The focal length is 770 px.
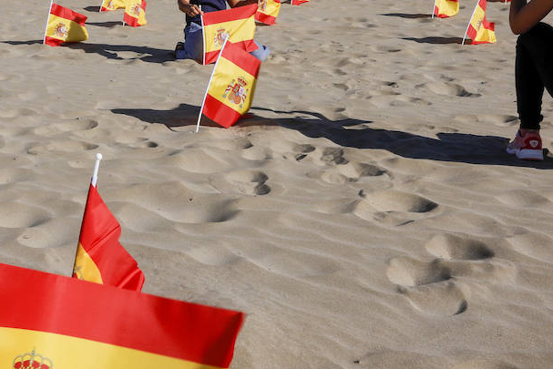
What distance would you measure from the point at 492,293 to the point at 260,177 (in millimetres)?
1620

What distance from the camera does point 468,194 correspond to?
402 centimetres

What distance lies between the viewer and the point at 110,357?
1671 mm

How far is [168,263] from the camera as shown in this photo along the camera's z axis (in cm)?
311

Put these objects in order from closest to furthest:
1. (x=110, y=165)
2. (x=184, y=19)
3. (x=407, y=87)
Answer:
(x=110, y=165) < (x=407, y=87) < (x=184, y=19)

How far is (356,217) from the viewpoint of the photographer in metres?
3.69

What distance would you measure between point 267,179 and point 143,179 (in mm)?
667

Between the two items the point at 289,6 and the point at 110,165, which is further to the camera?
the point at 289,6

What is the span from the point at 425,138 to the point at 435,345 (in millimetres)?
2734

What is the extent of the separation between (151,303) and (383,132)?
3790mm

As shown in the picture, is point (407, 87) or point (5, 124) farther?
point (407, 87)

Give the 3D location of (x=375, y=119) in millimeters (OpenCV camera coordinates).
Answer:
(697, -470, 5646)

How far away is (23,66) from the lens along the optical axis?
24.6 ft

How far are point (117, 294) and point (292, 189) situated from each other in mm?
2487

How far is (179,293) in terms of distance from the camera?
286 cm

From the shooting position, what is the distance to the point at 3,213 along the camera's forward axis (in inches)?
139

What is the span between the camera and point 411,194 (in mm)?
4004

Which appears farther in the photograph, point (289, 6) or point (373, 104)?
point (289, 6)

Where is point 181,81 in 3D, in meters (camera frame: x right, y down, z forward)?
(-0.86, -0.94, 6.94)

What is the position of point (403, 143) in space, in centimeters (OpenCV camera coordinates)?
(78, -27, 501)

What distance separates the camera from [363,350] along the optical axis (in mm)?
2531

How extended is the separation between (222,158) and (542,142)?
6.15ft

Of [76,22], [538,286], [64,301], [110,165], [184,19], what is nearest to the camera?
[64,301]
